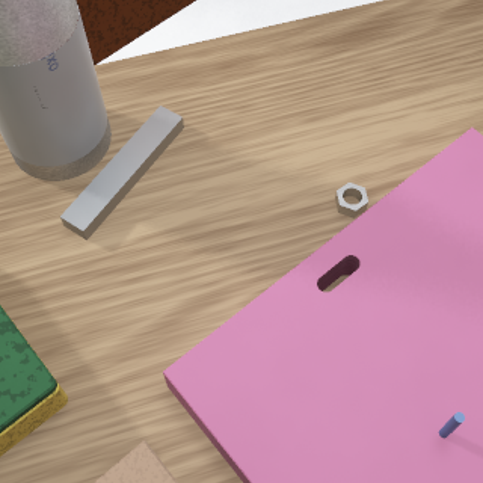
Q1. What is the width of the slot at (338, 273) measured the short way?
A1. 0.009 m

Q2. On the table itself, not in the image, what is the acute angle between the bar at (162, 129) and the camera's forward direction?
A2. 34 deg

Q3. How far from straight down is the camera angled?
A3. 27 deg

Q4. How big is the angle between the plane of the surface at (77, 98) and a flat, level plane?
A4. 90 deg

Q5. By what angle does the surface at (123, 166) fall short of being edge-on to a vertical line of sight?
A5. 90 deg

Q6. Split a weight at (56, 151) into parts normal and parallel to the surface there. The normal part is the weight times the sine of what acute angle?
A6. 0 deg

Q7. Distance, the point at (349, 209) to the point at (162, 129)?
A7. 0.117 m

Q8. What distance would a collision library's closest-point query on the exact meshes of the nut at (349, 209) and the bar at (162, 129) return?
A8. 0.100 m

